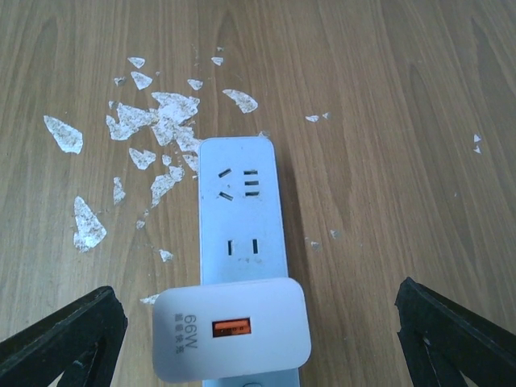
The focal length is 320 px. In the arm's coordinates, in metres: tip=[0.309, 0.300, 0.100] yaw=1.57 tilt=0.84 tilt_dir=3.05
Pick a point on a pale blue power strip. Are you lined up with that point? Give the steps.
Pale blue power strip: at (240, 221)
Going straight down, the gripper lands at: (257, 304)
Offset right in the picture ≈ -0.004 m
Offset up in the picture ≈ 0.043 m
Picture right, in the arm's axes = (cos(yaw), sin(yaw)) = (cos(1.57), sin(1.57)) = (0.001, 1.000)
Picture up, in the arm's axes = (-sin(yaw), cos(yaw)) = (-1.000, 0.001)
Move = offset right × picture right + offset up × picture up = -0.004 × (0.001, 1.000) + 0.043 × (-1.000, 0.001) = (-0.043, -0.004) m
Goal = tip + move = (0.309, 0.300) + (-0.043, -0.004) = (0.266, 0.296) m
Distance to move = √((-0.043)² + (-0.004)²) = 0.043 m
Lined up (within 0.02 m)? 0.043 ≥ 0.02, so no
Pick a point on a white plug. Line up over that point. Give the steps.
White plug: at (237, 328)
Going straight down, the gripper lands at: (257, 304)
Offset right in the picture ≈ -0.007 m
Offset up in the picture ≈ -0.008 m
Picture right, in the arm's axes = (cos(yaw), sin(yaw)) = (cos(1.57), sin(1.57)) = (0.001, 1.000)
Picture up, in the arm's axes = (-sin(yaw), cos(yaw)) = (-1.000, 0.001)
Move = offset right × picture right + offset up × picture up = -0.007 × (0.001, 1.000) + (-0.008) × (-1.000, 0.001) = (0.008, -0.007) m
Goal = tip + move = (0.309, 0.300) + (0.008, -0.007) = (0.317, 0.293) m
Distance to move = √(0.008² + (-0.007)²) = 0.011 m
Lined up before the move (within 0.02 m)? 0.011 < 0.02, so yes
